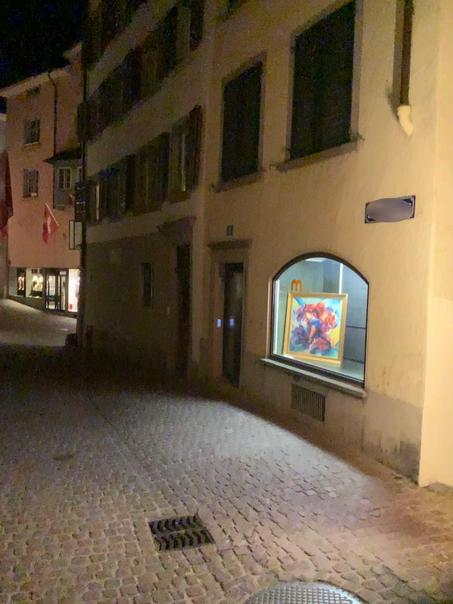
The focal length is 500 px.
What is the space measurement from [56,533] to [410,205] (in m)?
3.94

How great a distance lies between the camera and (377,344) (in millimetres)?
4816

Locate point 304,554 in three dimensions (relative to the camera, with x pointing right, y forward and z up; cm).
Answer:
(51, 324, -167)

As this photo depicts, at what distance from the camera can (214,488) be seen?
14.1 feet

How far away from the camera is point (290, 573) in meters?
3.03

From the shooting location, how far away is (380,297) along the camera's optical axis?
4766 mm

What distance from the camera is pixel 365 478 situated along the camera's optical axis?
15.1 feet

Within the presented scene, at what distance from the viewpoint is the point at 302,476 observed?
15.0 feet

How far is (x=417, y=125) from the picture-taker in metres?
4.51

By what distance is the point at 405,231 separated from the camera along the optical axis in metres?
4.62

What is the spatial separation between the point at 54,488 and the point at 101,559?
3.92 ft

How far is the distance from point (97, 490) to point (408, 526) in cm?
248

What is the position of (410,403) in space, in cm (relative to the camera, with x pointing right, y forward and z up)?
(169, 459, -99)

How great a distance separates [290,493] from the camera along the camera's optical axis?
4.20 metres

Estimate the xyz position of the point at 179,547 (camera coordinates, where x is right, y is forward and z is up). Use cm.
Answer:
(-31, 337, -169)
